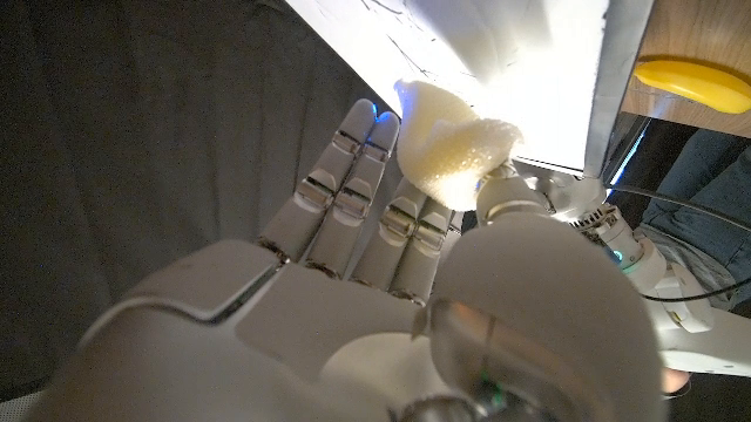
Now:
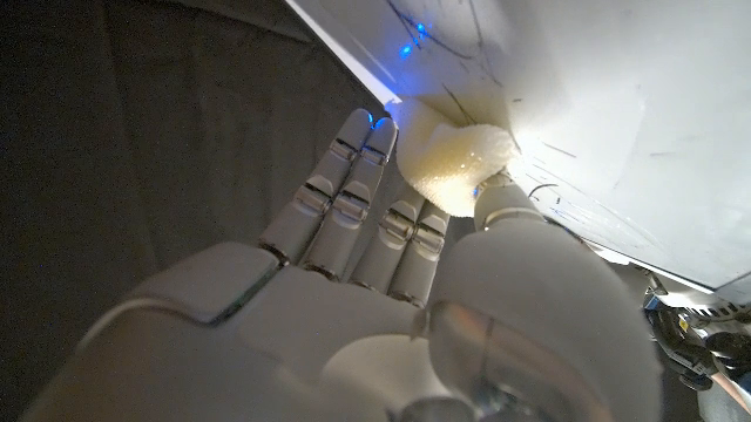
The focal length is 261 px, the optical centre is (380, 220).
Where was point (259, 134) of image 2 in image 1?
[203, 89]
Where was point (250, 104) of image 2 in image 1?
[191, 57]
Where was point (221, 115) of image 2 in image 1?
[158, 66]
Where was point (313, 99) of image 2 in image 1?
[259, 57]
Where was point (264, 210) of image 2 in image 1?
[212, 170]
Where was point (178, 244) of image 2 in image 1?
[117, 204]
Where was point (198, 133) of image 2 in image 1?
[134, 83]
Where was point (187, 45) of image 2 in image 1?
out of view
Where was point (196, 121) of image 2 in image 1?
[130, 70]
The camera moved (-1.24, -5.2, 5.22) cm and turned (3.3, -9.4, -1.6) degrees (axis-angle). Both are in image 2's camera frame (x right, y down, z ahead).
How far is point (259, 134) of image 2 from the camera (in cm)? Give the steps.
Same point in image 1: (203, 89)
Lens distortion: small, but non-square pixels can throw off triangulation
Depth by eye ≈ 47.6 cm
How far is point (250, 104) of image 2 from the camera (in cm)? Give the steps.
Same point in image 1: (191, 57)
Lens distortion: small, but non-square pixels can throw off triangulation
Depth by eye ≈ 44.9 cm
